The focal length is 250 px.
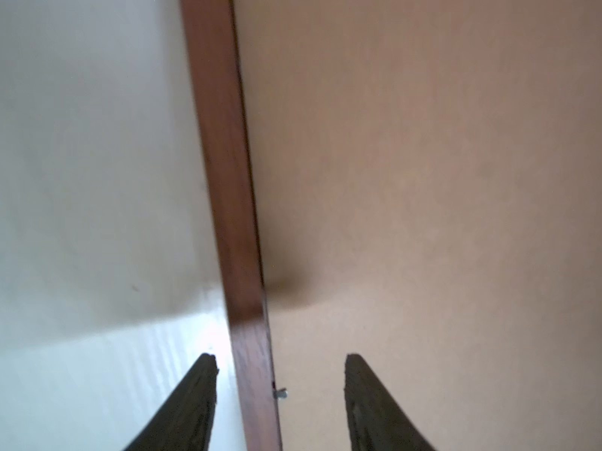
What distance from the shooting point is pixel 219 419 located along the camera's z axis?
4.79 inches

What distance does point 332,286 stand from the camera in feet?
0.414

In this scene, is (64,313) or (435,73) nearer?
(64,313)

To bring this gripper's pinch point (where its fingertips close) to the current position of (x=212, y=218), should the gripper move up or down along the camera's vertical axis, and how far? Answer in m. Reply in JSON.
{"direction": "up", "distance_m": 0.054}

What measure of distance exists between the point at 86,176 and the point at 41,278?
4.0 centimetres

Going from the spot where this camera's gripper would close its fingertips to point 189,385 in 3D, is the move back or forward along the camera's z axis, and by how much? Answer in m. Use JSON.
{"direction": "back", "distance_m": 0.021}

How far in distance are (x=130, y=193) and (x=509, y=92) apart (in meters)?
0.182

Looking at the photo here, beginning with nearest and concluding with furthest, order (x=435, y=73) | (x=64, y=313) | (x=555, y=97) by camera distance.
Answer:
(x=64, y=313) < (x=435, y=73) < (x=555, y=97)

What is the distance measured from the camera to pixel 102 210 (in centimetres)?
8.9

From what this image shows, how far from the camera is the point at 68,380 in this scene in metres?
0.096

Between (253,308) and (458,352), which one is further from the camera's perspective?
(458,352)

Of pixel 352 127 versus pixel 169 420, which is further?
pixel 352 127

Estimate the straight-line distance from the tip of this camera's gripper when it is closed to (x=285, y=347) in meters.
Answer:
0.031

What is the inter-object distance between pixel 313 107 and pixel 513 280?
15.6cm

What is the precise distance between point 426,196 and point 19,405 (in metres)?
0.198

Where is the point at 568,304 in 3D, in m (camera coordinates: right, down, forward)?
(0.180, 0.050, 0.185)

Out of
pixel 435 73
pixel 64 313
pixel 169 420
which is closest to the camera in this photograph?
pixel 169 420

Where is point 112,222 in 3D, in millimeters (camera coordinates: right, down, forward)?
(-72, -1, 91)

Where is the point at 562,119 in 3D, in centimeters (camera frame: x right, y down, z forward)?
(14.2, -5.4, 14.9)

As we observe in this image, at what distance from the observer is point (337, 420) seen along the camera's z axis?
144 millimetres

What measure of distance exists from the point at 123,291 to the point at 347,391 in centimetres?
9.4

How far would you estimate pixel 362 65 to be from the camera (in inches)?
4.30

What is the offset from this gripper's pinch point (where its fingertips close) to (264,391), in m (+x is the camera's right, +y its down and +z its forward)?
(-0.009, 0.021, 0.023)

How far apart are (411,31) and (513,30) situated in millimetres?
56

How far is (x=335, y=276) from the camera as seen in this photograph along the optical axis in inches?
4.94

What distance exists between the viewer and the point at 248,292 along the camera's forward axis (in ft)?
0.343

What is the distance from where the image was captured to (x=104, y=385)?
3.99 inches
